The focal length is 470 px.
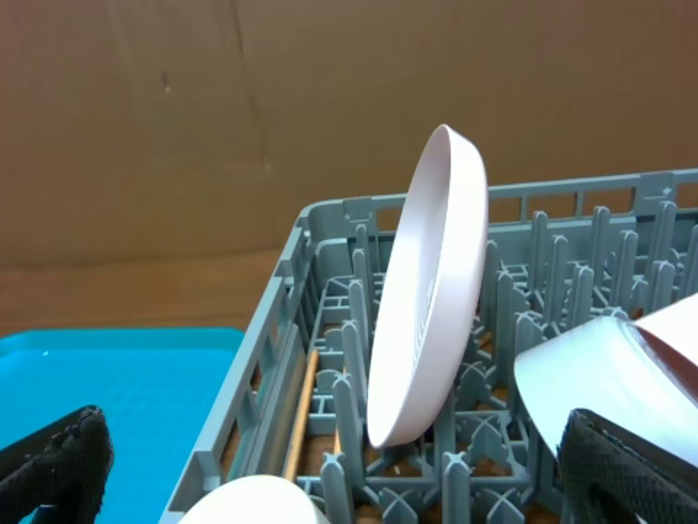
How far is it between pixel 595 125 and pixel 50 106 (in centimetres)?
66.2

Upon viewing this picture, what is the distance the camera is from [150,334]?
0.455m

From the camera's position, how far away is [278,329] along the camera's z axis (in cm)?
31.8

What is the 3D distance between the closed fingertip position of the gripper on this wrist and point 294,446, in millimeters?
232

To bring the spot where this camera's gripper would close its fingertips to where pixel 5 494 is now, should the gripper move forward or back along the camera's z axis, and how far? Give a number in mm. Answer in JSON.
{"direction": "back", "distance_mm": 30}

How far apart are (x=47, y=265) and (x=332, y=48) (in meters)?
0.525

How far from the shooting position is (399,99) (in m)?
0.547

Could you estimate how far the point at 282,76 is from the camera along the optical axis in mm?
544

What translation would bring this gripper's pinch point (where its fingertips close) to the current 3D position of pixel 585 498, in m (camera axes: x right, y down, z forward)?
(0.047, 0.009, -0.007)

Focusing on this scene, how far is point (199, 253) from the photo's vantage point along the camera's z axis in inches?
25.91

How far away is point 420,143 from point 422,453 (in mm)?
385

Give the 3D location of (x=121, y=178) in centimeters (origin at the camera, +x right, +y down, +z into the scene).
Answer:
(-30.3, -11.1, 61.6)

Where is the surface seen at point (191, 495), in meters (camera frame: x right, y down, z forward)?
(-0.065, 0.096, 0.192)

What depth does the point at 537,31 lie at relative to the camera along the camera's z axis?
1.657ft

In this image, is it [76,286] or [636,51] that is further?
[76,286]

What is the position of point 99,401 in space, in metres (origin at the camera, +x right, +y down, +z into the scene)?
(-0.212, 0.118, 0.392)

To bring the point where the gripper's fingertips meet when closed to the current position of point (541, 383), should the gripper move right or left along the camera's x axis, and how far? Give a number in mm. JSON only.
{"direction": "right", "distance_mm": 84}

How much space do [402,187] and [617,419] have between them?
1.462 feet

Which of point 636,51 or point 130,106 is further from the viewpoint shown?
point 130,106

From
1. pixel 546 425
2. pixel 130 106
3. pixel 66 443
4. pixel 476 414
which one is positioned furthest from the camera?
pixel 130 106

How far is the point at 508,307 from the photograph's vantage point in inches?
13.01

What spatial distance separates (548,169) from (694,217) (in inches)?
6.59

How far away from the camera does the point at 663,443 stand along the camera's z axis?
0.167m

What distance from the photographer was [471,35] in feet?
1.678

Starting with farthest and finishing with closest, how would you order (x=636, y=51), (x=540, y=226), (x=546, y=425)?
1. (x=636, y=51)
2. (x=540, y=226)
3. (x=546, y=425)

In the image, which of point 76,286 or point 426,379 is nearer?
point 426,379

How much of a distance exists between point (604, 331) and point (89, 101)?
0.614 meters
